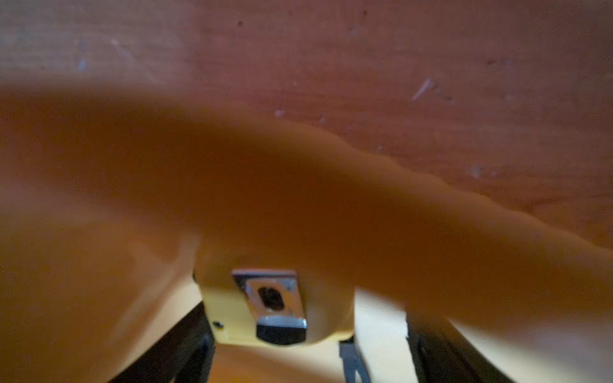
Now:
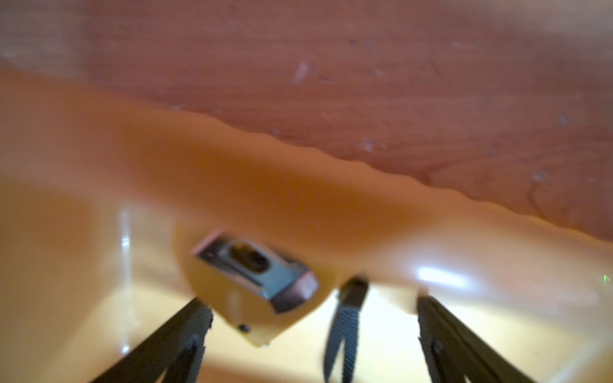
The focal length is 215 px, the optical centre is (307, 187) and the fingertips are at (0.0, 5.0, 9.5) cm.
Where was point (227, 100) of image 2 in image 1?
[335, 111]
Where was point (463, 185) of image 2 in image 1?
[568, 223]
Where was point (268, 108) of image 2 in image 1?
[375, 124]
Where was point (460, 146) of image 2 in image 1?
[575, 182]
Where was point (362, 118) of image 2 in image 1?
[478, 144]
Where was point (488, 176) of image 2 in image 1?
[598, 216]
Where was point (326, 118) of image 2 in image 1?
[438, 140]
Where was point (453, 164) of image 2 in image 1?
[563, 200]
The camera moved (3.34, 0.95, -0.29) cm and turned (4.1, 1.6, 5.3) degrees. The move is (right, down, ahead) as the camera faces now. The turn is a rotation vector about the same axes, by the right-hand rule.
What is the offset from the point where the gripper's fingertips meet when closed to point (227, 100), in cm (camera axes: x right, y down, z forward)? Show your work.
Match in image 1: (335, 111)
Lens distortion: small
Without the rotation = (335, 111) rotated by (-4.1, -1.6, -5.3) degrees = (322, 126)
Disparity in x = 322 − 227 = 95 px
Pixels from centre = 322 − 307 = 15 px
Depth = (focal length × move right − pixels from centre × move ahead) ÷ disparity = (215 × 3.34 − 15 × (-0.29)) ÷ 95 = (718.1 − (-4.35)) ÷ 95 = 722.45 ÷ 95 = 7.6 cm
Right of the camera ≈ -2.8 cm
Down from the camera ≈ -2.9 cm
From the fingertips = (right, down, depth) − fingertips = (-2.8, -2.9, 7.6) − (0.0, 5.0, 9.5) = (-2.8, -7.9, -1.9) cm
Between the fingers? no
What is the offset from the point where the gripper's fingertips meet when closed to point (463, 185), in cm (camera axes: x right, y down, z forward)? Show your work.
Match in image 1: (568, 223)
Lens distortion: small
Without the rotation = (568, 223) rotated by (-4.1, -1.6, -5.3) degrees = (559, 214)
Disparity in x = 559 − 463 = 96 px
Pixels from centre = 559 − 307 = 252 px
Depth = (focal length × move right − pixels from centre × move ahead) ÷ disparity = (215 × 3.34 − 252 × (-0.29)) ÷ 96 = (718.1 − (-73.08)) ÷ 96 = 791.18 ÷ 96 = 8.2 cm
Right of the camera = (x − centre x) × depth ÷ focal length = (463 − 307) × 8.2 ÷ 215 = 5.9 cm
Down from the camera = (y − centre y) × depth ÷ focal length = (185 − 187) × 8.2 ÷ 215 = -0.1 cm
From the fingertips = (right, down, depth) − fingertips = (5.9, -0.1, 8.2) − (0.0, 5.0, 9.5) = (5.9, -5.1, -1.3) cm
Between the fingers? no
